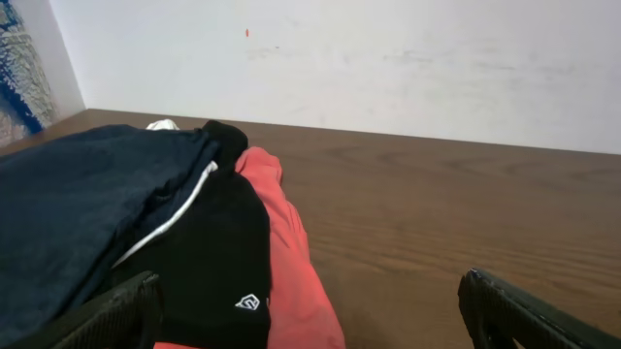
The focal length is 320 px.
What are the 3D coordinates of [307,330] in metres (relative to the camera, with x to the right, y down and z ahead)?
(-0.005, 0.118, 0.238)

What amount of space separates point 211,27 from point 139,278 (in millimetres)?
563

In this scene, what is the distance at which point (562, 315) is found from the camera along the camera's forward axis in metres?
0.064

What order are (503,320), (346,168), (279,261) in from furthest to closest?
(346,168) > (279,261) > (503,320)

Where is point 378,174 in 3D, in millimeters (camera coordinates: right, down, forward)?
(101, -2, 483)

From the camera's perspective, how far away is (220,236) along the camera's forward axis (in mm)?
326

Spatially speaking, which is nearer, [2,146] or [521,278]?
[521,278]

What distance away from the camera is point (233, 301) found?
0.843 feet

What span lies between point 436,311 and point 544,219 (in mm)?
235

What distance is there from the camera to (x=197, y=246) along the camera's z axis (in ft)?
1.025

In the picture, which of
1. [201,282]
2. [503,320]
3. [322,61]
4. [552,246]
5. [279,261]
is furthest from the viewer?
[322,61]

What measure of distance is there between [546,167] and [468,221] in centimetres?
25.0

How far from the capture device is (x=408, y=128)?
0.602 metres

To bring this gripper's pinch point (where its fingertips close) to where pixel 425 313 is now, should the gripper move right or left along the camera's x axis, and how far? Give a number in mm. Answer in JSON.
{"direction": "right", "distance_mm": 101}

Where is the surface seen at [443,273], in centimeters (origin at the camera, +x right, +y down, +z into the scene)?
(13.3, 10.0, 31.8)

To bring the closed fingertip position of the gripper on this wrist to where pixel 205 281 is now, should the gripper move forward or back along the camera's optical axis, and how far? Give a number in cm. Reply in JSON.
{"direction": "forward", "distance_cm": 17.9}

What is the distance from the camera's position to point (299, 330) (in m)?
0.237

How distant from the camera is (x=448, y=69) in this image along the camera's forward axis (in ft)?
1.769

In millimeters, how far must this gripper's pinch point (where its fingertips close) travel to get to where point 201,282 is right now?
212

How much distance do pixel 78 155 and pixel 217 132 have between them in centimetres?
18.4

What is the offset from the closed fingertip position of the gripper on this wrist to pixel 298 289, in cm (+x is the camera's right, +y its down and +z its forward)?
(-1.2, 6.6, 18.1)

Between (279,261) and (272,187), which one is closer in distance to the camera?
(279,261)

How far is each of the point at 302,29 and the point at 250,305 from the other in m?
0.452

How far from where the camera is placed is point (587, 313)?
0.936ft

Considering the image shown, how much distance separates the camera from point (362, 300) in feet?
0.945

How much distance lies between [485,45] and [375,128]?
0.226m
